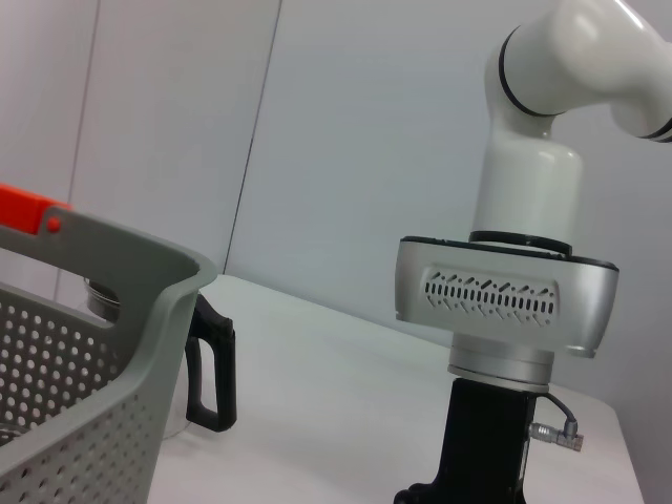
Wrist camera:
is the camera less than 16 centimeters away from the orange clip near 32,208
nope
